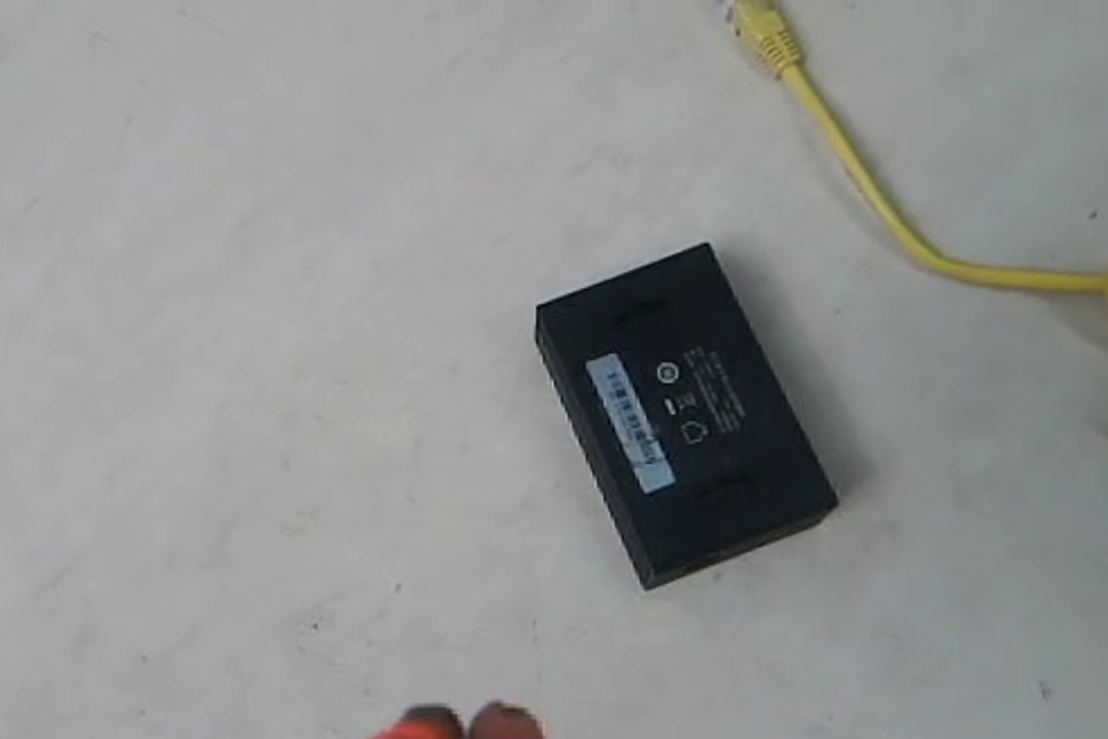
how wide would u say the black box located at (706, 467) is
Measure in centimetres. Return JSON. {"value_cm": 5.3}
